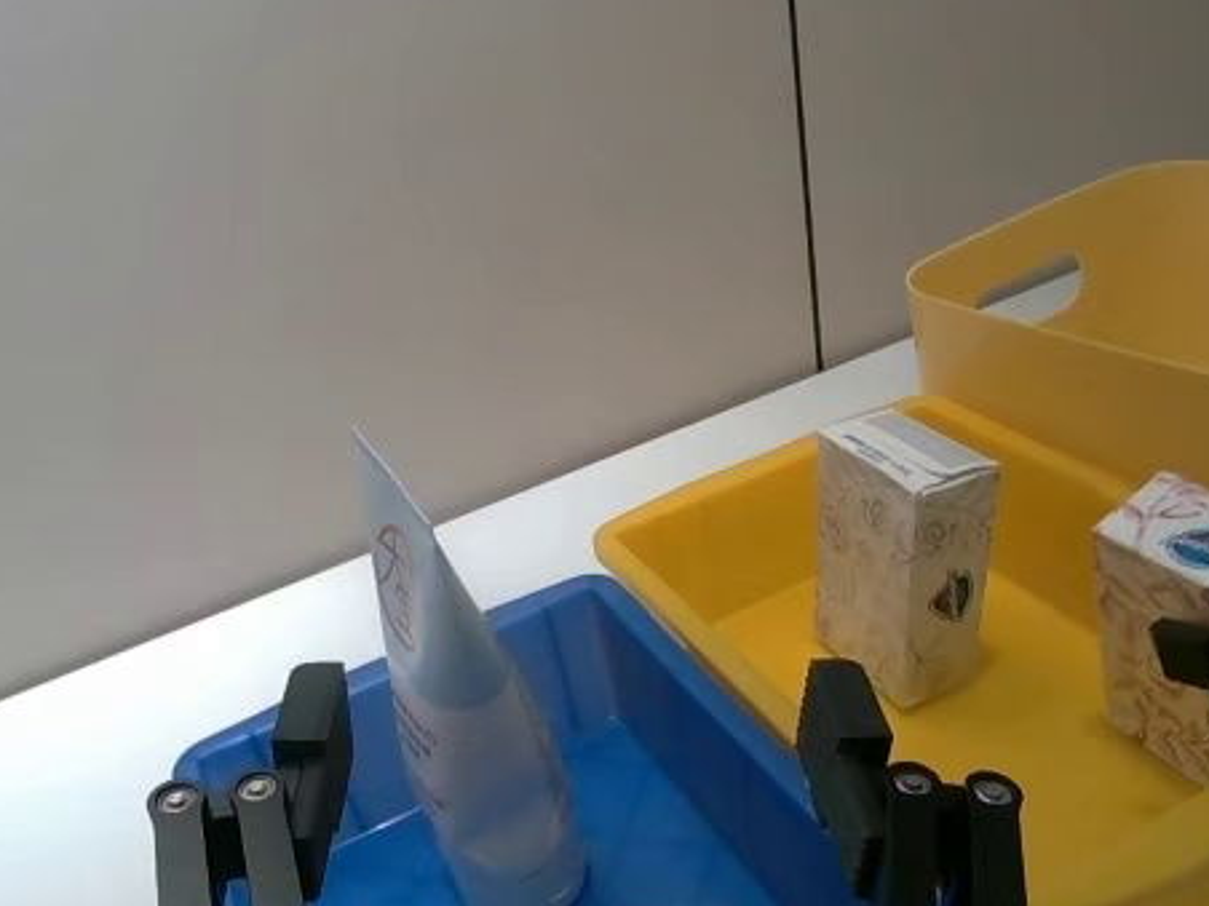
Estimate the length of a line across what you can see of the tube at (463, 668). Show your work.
Real size ≈ 3.2 cm
Edge pixels: (393, 700), (503, 651)
Size in the image = √((503 - 393)² + (700 - 651)²) = 120 px
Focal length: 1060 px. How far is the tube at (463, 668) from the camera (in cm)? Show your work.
Distance from the camera = focal length × real size / size in the image = 1060 × 3.2 / 120 = 28.3 cm
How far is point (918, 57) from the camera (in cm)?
56.0
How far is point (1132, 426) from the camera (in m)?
0.358
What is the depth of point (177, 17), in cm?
40.6
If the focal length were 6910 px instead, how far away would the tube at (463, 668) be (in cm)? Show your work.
Distance from the camera = focal length × real size / size in the image = 6910 × 3.2 / 120 = 184.3 cm
